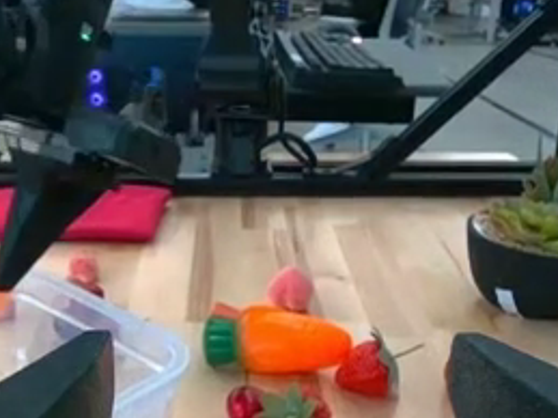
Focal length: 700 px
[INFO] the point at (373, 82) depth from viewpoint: 1.053 metres
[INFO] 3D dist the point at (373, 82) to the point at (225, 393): 0.722 metres
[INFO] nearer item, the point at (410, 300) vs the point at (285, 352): the point at (285, 352)
